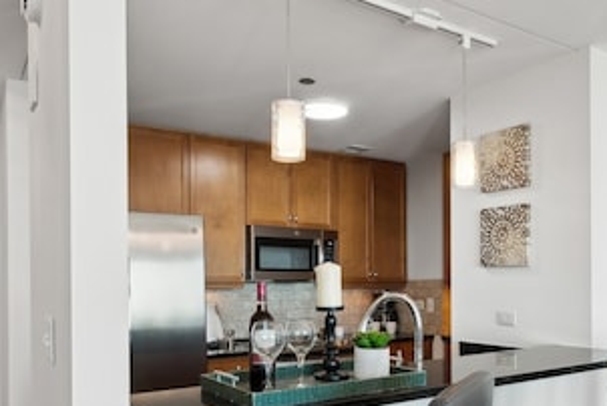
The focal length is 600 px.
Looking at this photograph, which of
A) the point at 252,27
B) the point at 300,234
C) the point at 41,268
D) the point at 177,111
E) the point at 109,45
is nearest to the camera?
the point at 109,45

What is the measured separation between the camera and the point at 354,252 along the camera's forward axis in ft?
15.7

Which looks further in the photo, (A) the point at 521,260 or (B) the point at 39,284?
(A) the point at 521,260

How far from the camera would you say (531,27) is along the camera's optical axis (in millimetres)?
2498

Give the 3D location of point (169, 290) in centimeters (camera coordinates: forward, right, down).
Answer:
(354, -77, 52)

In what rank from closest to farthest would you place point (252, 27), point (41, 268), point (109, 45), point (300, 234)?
point (109, 45), point (41, 268), point (252, 27), point (300, 234)

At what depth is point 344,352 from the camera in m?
3.99

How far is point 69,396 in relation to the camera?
139 cm

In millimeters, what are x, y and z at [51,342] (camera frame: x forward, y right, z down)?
(1652, -677, 384)

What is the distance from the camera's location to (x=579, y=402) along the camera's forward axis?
95.1 inches

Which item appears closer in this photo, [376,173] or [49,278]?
[49,278]

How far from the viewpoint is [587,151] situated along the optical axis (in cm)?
262

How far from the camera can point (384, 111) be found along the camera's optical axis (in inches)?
147

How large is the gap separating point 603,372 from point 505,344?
0.49 metres

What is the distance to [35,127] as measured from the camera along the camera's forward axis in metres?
2.11

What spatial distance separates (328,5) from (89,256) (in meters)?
1.42

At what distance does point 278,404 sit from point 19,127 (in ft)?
7.93

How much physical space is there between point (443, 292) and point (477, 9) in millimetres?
2864

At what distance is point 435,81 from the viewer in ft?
10.5

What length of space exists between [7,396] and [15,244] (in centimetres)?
79

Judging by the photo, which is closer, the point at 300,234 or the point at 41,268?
the point at 41,268

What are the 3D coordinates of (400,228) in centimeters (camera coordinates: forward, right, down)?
(505, 83, 23)

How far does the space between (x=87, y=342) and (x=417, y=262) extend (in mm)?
3906
